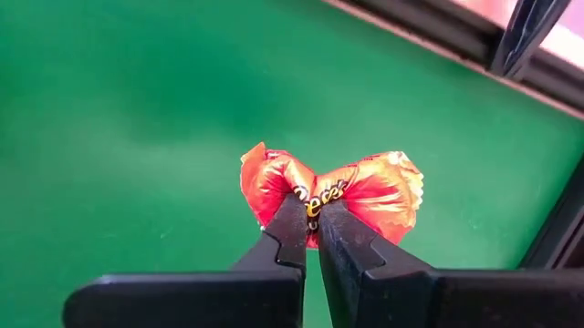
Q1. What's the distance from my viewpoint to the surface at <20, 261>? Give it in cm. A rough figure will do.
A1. 18cm

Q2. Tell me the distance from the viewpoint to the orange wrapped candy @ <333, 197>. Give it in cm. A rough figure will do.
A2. 10cm

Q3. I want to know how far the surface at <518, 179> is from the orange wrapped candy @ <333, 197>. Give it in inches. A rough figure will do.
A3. 8in

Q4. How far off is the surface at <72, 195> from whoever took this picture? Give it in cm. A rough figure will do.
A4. 17cm

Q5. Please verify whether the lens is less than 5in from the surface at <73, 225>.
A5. No

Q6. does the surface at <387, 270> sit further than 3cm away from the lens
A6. Yes

